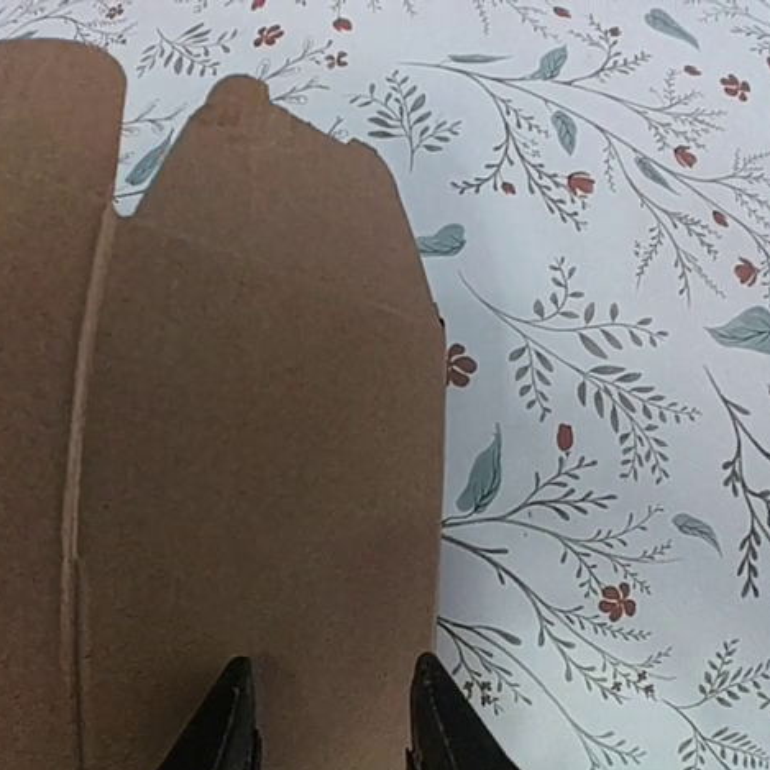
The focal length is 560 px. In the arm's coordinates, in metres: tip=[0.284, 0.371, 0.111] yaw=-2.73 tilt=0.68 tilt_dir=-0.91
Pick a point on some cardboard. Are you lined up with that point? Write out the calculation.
Cardboard: at (115, 455)
Spot straight below the gripper: (344, 660)
Gap right in the image ≈ -0.025 m
Gap up in the image ≈ 0.040 m
Image right, in the arm's axes = (cos(yaw), sin(yaw)) = (cos(-2.73), sin(-2.73)) = (-0.916, -0.400)
Image up, in the arm's axes = (-sin(yaw), cos(yaw)) = (0.400, -0.916)
Move = gap right × image right + gap up × image up = -0.025 × (-0.916, -0.400) + 0.040 × (0.400, -0.916) = (0.039, -0.027) m
Target = tip + move = (0.284, 0.371) + (0.039, -0.027) = (0.323, 0.344) m
Distance to move = √(0.039² + (-0.027)²) = 0.047 m
Lined up (within 0.02 m)? 0.047 ≥ 0.02, so no
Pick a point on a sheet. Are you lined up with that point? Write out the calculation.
Sheet: at (619, 171)
Spot straight below the gripper: (344, 660)
Gap right in the image ≈ 0.106 m
Gap up in the image ≈ 0.159 m
Image right, in the arm's axes = (cos(yaw), sin(yaw)) = (cos(-2.73), sin(-2.73)) = (-0.916, -0.400)
Image up, in the arm's axes = (-sin(yaw), cos(yaw)) = (0.400, -0.916)
Move = gap right × image right + gap up × image up = 0.106 × (-0.916, -0.400) + 0.159 × (0.400, -0.916) = (-0.033, -0.188) m
Target = tip + move = (0.284, 0.371) + (-0.033, -0.188) = (0.251, 0.183) m
Distance to move = √((-0.033)² + (-0.188)²) = 0.191 m
Lined up (within 0.02 m)? 0.191 ≥ 0.02, so no
